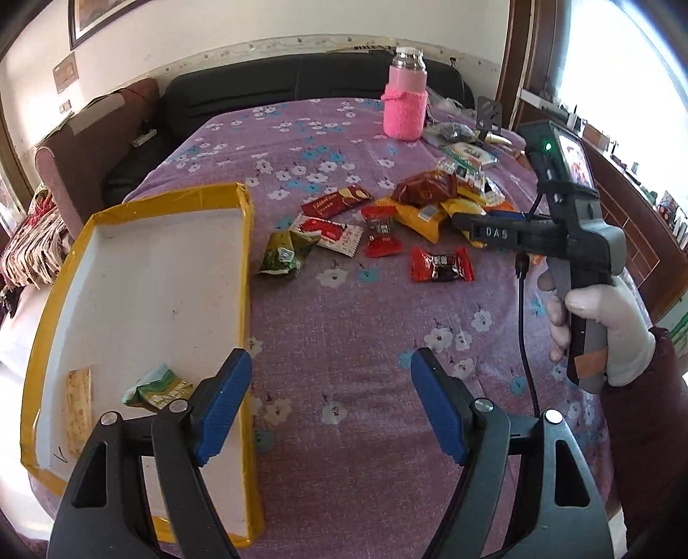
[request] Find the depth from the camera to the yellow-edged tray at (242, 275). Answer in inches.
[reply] roughly 7.2 in
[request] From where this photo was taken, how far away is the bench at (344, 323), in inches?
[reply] roughly 8.2 in
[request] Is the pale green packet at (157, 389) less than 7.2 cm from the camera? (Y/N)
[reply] N
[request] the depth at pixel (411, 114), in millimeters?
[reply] roughly 386 mm
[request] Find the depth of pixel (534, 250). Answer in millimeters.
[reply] roughly 142 mm
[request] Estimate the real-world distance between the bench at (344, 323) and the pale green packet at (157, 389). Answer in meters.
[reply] roughly 0.150 m
